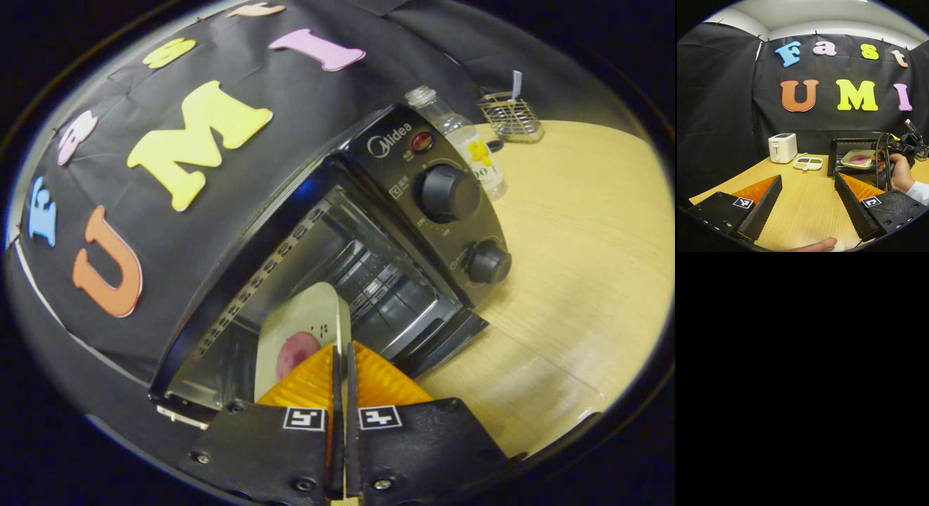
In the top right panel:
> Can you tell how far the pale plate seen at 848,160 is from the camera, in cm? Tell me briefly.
I'd estimate 42.8 centimetres.
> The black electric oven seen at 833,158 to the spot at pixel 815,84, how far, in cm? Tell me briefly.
64.4 centimetres or so.
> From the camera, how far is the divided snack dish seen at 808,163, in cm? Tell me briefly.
It's 54.5 centimetres away.
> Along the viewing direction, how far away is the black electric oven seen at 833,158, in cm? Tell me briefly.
The black electric oven seen at 833,158 sits about 41.4 centimetres away.
